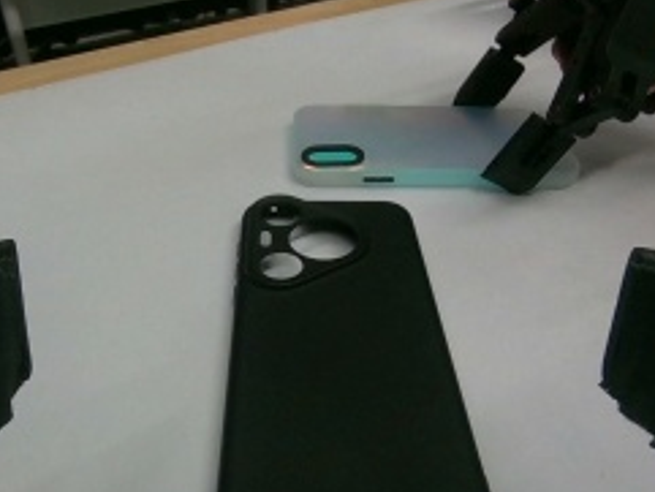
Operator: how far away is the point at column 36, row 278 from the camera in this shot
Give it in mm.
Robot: ~243 millimeters.
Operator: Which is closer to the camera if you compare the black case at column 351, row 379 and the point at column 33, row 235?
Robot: The black case at column 351, row 379.
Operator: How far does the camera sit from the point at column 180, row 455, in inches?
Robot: ~7.3 inches.
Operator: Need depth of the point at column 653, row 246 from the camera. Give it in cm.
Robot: ~28.2 centimeters.
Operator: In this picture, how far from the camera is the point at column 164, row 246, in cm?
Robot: ~26.4 centimeters.
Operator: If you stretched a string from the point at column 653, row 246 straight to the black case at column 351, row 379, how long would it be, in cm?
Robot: ~16.7 centimeters.
